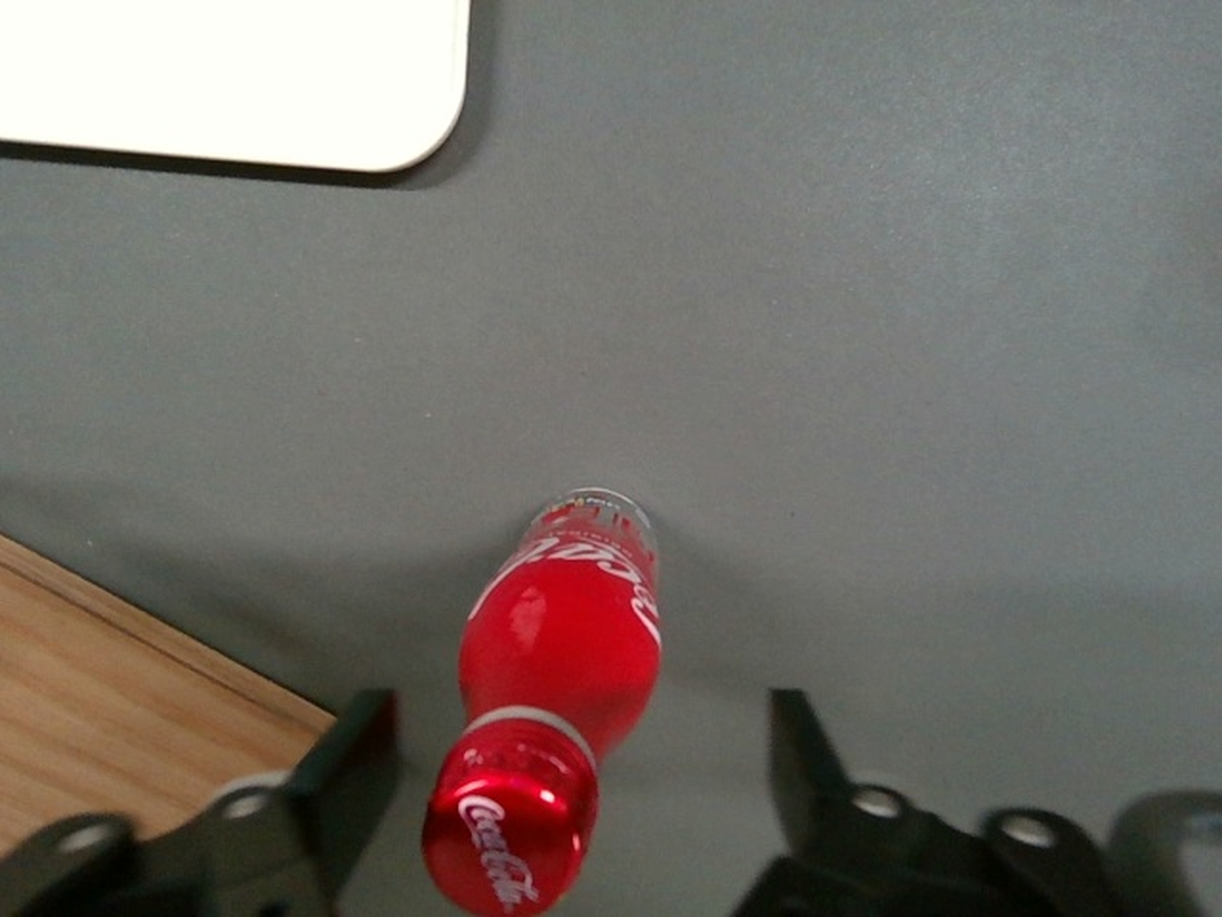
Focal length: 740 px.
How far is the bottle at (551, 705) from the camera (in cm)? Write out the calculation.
Real size: about 4.4 cm
Edges: (458, 668), (625, 735)
Apparent size = sqrt((625 - 458)^2 + (735 - 668)^2) = 180 px
Depth = focal length * real size / apparent size = 740 * 4.4 / 180 = 18.1 cm
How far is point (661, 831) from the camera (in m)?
0.320
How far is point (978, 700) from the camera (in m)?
0.309
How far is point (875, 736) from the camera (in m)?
0.312
